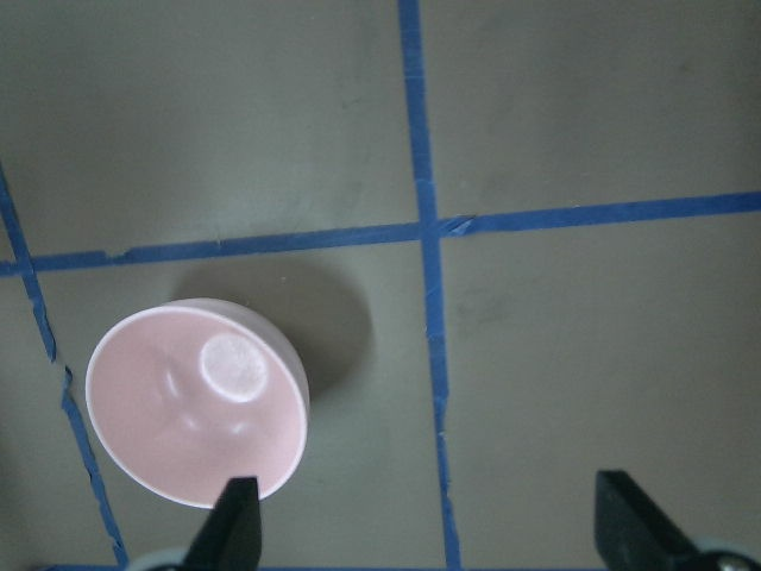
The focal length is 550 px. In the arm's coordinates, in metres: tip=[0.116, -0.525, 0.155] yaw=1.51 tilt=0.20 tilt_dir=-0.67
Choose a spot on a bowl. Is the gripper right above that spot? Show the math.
Bowl: at (196, 391)
Spot straight below the gripper: (438, 315)
Error right in the picture: about -0.150 m
Error up in the picture: about -0.053 m
Picture right, in the arm's axes = (cos(yaw), sin(yaw)) = (cos(1.51), sin(1.51)) = (0.061, 0.998)
Picture up, in the arm's axes = (-sin(yaw), cos(yaw)) = (-0.998, 0.061)
Move = error right * picture right + error up * picture up = -0.150 * (0.061, 0.998) + (-0.053) * (-0.998, 0.061) = (0.044, -0.153) m
New position = tip + move = (0.116, -0.525) + (0.044, -0.153) = (0.160, -0.678) m
Distance to move = sqrt(0.044^2 + (-0.153)^2) = 0.159 m
Lined up (within 0.02 m)? 0.159 >= 0.02, so no
